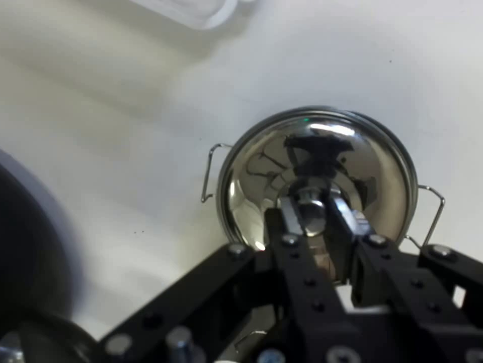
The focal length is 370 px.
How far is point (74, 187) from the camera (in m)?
0.255
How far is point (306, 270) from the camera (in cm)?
10.4
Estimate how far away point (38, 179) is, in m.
0.256
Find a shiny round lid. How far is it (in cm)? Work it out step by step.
Position in the image: (316, 149)
Edge pixels: (218, 182), (414, 170)
Apparent size = √((414 − 218)² + (182 − 170)²) = 196 px
Real size ≈ 9.6 cm
Depth = focal length × real size / apparent size = 370 × 9.6 / 196 = 18.1 cm
